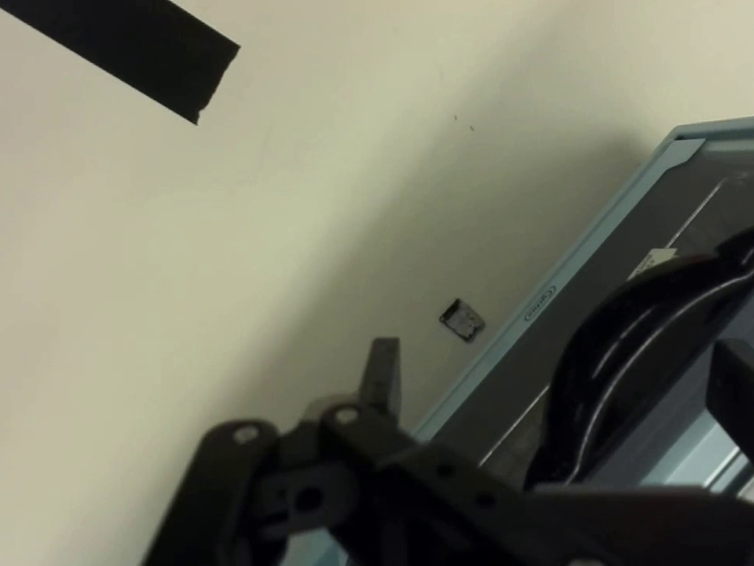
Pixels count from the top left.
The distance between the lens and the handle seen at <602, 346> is 7.8 inches.
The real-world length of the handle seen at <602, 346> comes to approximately 4.3 inches.
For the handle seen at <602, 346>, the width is 1.5 inches.
